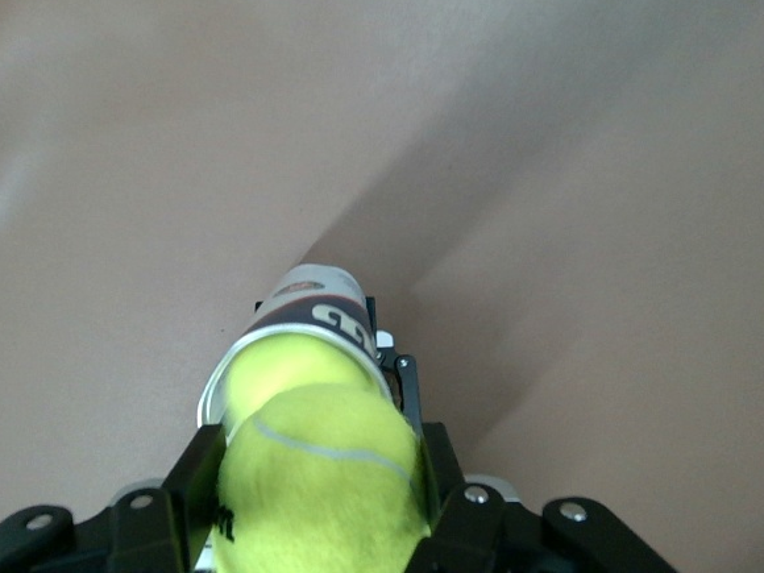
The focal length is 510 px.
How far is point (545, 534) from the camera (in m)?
0.103
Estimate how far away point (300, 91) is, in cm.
38.2
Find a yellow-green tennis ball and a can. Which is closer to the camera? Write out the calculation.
Yellow-green tennis ball: pixel (322, 474), depth ≈ 12.4 cm
Can: pixel (310, 326), depth ≈ 17.9 cm
Comparison: 12.4 < 17.9
Closer: yellow-green tennis ball
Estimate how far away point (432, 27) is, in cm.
36.8
